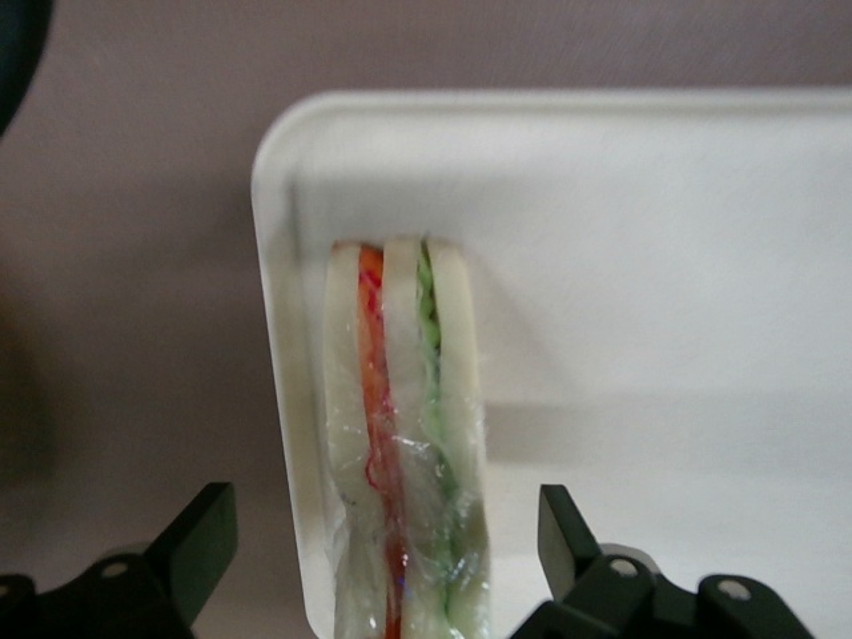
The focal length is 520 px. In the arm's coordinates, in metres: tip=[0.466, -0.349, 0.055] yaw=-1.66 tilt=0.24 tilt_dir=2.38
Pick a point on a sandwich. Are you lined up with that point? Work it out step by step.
Sandwich: pixel (401, 454)
Going straight down, the gripper lands at: (391, 491)
Error right in the image ≈ 0.005 m
Error up in the image ≈ 0.018 m
Image right, in the arm's axes = (cos(yaw), sin(yaw)) = (cos(-1.66), sin(-1.66)) = (-0.089, -0.996)
Image up, in the arm's axes = (-sin(yaw), cos(yaw)) = (0.996, -0.089)
Move = error right × image right + error up × image up = 0.005 × (-0.089, -0.996) + 0.018 × (0.996, -0.089) = (0.017, -0.007) m
Target = tip + move = (0.466, -0.349) + (0.017, -0.007) = (0.483, -0.356) m
Length of the move = √(0.017² + (-0.007)²) = 0.018 m
Lined up (within 0.02 m)? 0.018 < 0.02, so yes
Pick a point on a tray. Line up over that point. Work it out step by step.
Tray: pixel (639, 253)
Going straight down, the gripper lands at: (391, 491)
Error right in the image ≈ 0.079 m
Error up in the image ≈ 0.066 m
Image right, in the arm's axes = (cos(yaw), sin(yaw)) = (cos(-1.66), sin(-1.66)) = (-0.089, -0.996)
Image up, in the arm's axes = (-sin(yaw), cos(yaw)) = (0.996, -0.089)
Move = error right × image right + error up × image up = 0.079 × (-0.089, -0.996) + 0.066 × (0.996, -0.089) = (0.059, -0.085) m
Target = tip + move = (0.466, -0.349) + (0.059, -0.085) = (0.525, -0.434) m
Length of the move = √(0.059² + (-0.085)²) = 0.103 m
Lined up to begin with (within 0.02 m)? 0.103 ≥ 0.02, so no
